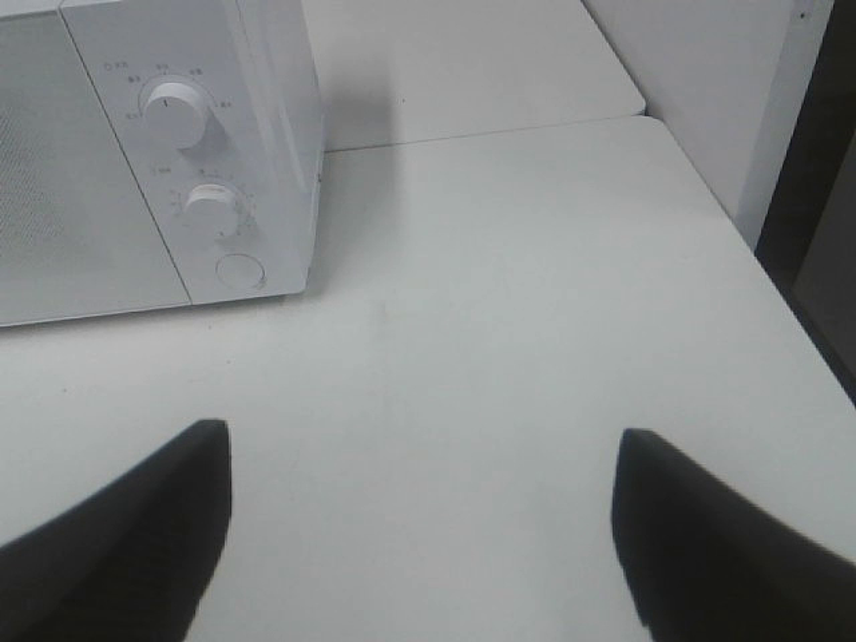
Q1. In top-left-origin pixel coordinates, would checking whether the y of the white dial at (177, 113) exceeds the y of the round button at (238, 270) return true?
A1. No

Q2. Is the white dial more or less of a hazard to an arm working on the right side of the view than to one on the left?
A2. Less

Q3. In a top-to-bottom list of what's in the photo, would the round button at (238, 270) be placed ahead of the white dial?
A3. No

Q4. If the white dial were slid sideways to the farther side edge of the photo, which edge would it reach, right or left?
A4. Right

